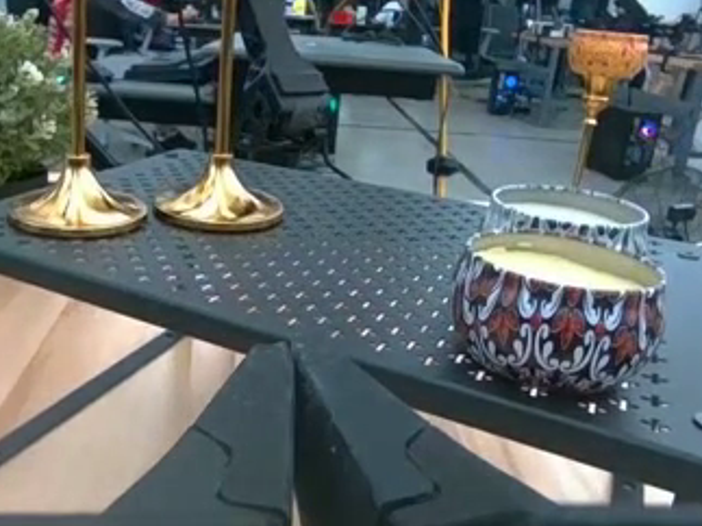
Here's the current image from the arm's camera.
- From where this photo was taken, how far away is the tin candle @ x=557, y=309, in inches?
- The depth is 8.3 in.
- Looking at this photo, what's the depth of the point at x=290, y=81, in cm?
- 70.5 cm from the camera.
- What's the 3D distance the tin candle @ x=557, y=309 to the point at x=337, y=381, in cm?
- ~13.7 cm
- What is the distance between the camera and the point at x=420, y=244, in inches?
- About 13.7 in from the camera.
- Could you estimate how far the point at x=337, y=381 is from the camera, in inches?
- It's about 3.4 in away.
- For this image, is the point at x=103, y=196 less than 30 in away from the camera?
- Yes
